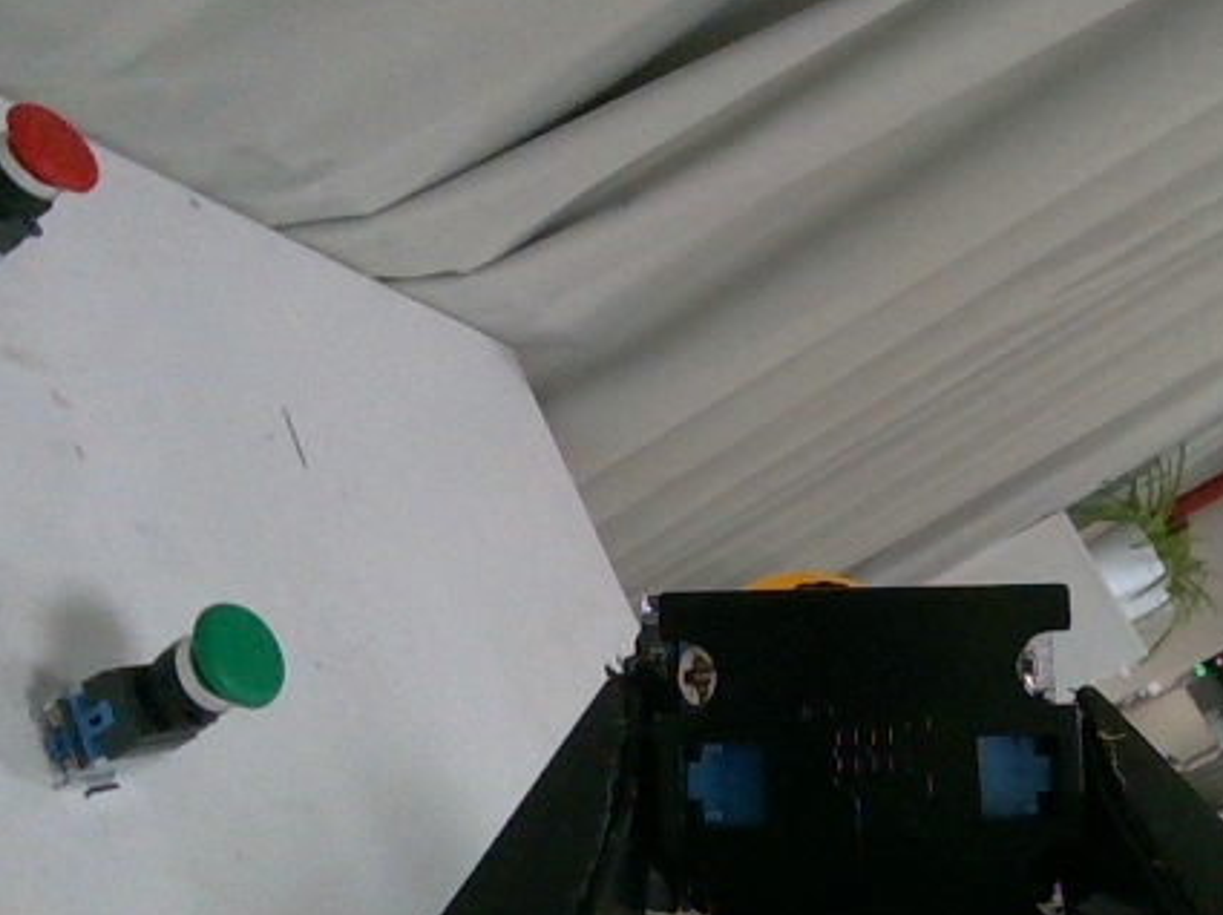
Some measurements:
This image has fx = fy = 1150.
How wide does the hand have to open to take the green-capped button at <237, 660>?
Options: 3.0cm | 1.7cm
3.0cm
